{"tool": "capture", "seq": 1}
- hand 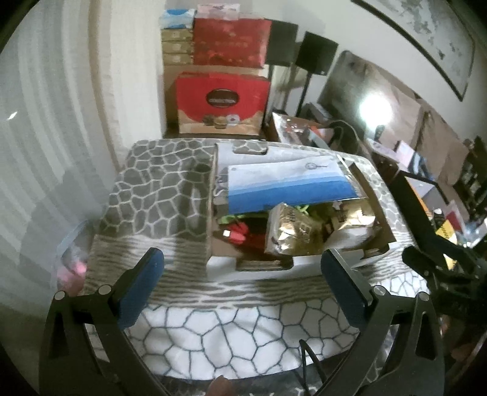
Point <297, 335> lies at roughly 165 millimetres from the camera.
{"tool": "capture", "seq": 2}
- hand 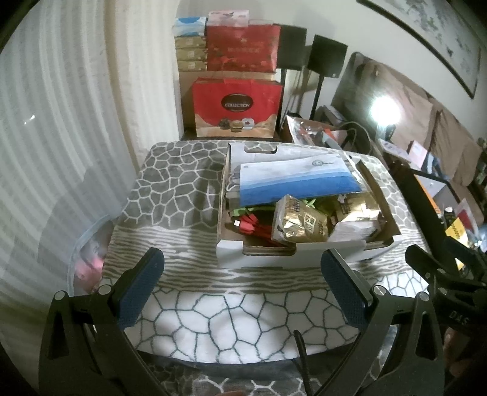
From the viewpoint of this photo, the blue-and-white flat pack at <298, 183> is 250 millimetres away.
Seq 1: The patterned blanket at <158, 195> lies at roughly 272 millimetres from the camera.
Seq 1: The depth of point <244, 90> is 589 millimetres.
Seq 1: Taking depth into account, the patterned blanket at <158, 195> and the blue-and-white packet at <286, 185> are 190 millimetres apart.
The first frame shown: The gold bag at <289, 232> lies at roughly 188 millimetres from the camera.
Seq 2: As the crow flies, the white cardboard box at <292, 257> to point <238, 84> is 609 millimetres.
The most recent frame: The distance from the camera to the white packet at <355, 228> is 224 millimetres.
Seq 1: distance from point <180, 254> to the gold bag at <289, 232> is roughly 134 millimetres
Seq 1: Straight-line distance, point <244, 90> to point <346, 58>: 811 millimetres.
